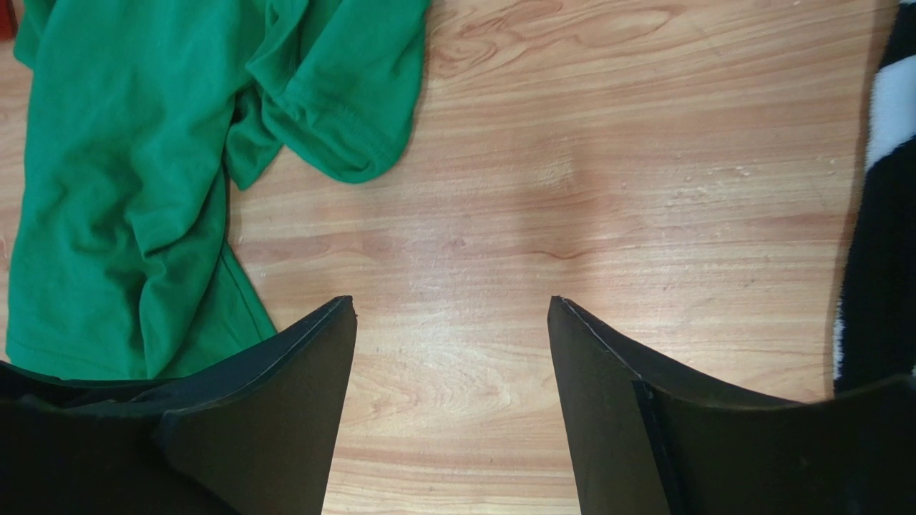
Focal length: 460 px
**Question:** find the forward offset of the cloth at (182, 84) from the fingertips along the gripper's axis
Report lengths in inches.
**Answer:** 6.5

**Question:** Is the cloth at (182, 84) left or right of the gripper, and by how much? Report lengths in inches. Count right as positive.
**Answer:** -6.2

